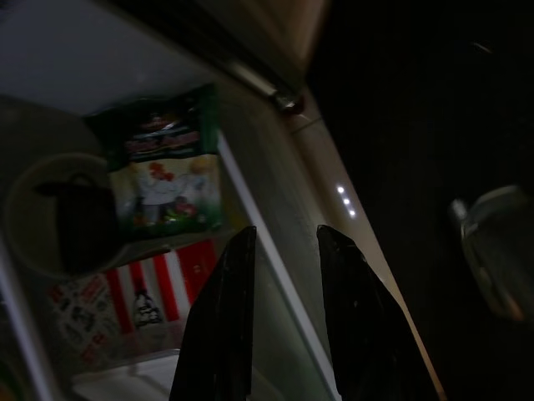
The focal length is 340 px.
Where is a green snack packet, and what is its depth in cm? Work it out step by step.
Pixel: (158, 142)
Opposite edges: (148, 98), (177, 234)
Apparent size = √((177 - 148)² + (234 - 98)²) = 139 px
True size ≈ 15.1 cm
Depth = focal length × true size / apparent size = 340 × 15.1 / 139 = 36.9 cm
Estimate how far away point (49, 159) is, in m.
0.360
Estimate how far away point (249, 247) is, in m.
0.094
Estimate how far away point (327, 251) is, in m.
0.098
